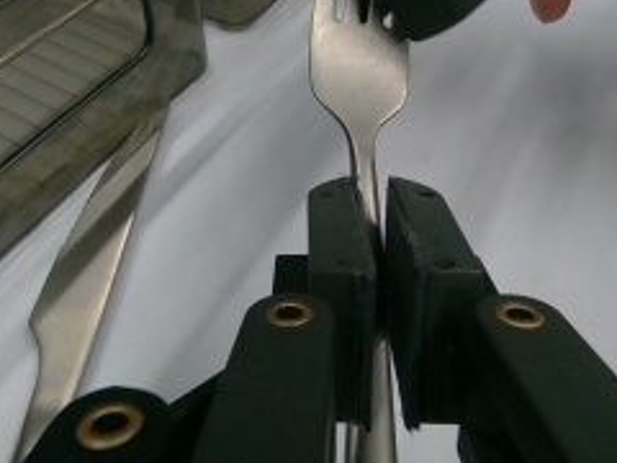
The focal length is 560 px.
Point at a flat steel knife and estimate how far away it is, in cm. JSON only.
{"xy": [91, 255], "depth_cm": 18.0}
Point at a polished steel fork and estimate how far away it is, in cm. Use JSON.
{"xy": [358, 75], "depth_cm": 11.7}
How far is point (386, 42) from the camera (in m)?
0.120
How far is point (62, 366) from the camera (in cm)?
16.0
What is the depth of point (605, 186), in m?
0.218
